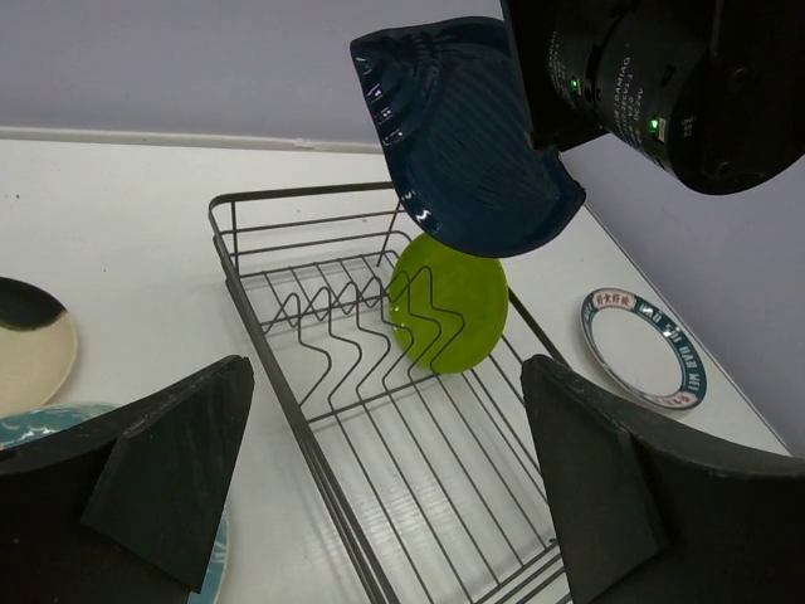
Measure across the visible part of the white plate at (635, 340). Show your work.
Real size ≈ 19.6 cm
Opposite edges: (589, 295), (697, 403)
Apparent size = √((697 − 589)² + (403 − 295)²) = 153 px
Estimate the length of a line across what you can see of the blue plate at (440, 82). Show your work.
Real size ≈ 17.4 cm
Opposite edges: (412, 28), (520, 253)
Apparent size = √((520 − 412)² + (253 − 28)²) = 250 px
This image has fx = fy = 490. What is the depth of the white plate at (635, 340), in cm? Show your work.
Distance = focal length × real size ÷ apparent size = 490 × 19.6 ÷ 153 = 62.8 cm
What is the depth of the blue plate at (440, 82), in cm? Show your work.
Distance = focal length × real size ÷ apparent size = 490 × 17.4 ÷ 250 = 34.1 cm
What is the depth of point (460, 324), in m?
0.486
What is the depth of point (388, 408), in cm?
47.9
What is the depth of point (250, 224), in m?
0.566
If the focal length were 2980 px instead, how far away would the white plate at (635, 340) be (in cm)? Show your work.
Distance = focal length × real size ÷ apparent size = 2980 × 19.6 ÷ 153 = 381.8 cm
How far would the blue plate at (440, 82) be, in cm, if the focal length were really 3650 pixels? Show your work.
Distance = focal length × real size ÷ apparent size = 3650 × 17.4 ÷ 250 = 254.0 cm
